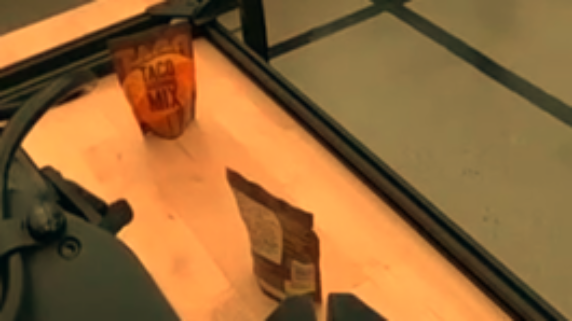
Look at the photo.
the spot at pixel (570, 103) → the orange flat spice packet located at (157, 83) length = 5 ft
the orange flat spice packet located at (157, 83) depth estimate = 2 ft
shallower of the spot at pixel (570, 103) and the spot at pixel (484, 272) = the spot at pixel (484, 272)
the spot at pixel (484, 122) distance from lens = 6 ft
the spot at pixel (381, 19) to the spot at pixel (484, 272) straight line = 7 ft
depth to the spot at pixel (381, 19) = 8 ft
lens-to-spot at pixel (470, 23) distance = 8 ft
